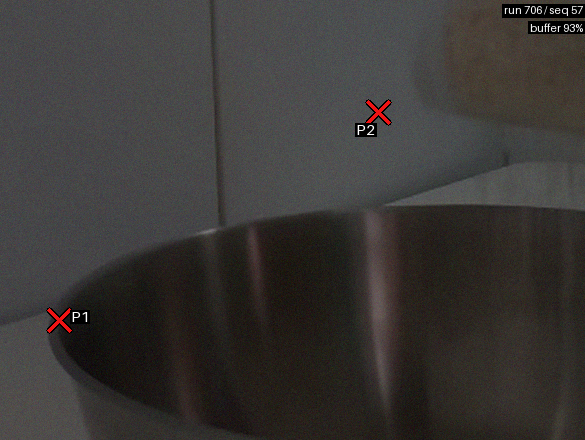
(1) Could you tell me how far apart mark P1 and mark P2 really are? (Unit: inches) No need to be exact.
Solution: Approximately 22 inches
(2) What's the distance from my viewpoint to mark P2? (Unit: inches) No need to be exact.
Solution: Approximately 33 inches
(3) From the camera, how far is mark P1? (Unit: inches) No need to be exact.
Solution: Approximately 11 inches
